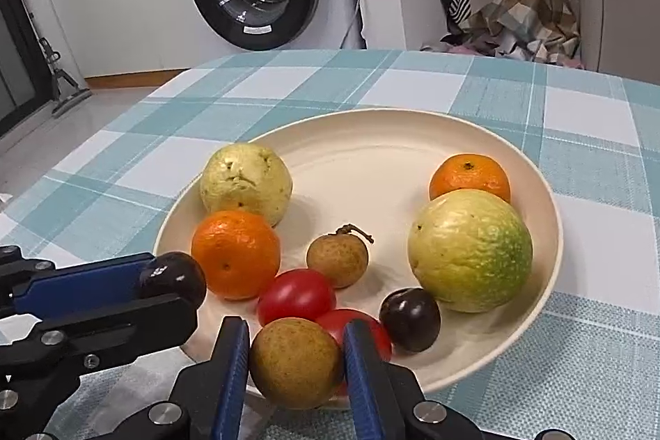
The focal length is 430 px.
[request] Moving the glossy dark plum-like fruit located at [407, 314] toward the plate located at [361, 166]: up or down, as seen in the picture?
[reply] Up.
[request] Compared with 9 millimeters, is the glossy dark plum-like fruit located at [407, 314] wider? (Y/N)
[reply] Y.
[request] Depth relative to the camera, the glossy dark plum-like fruit located at [407, 314] vs the plate located at [361, 166]: closer or farther?
[reply] Closer.
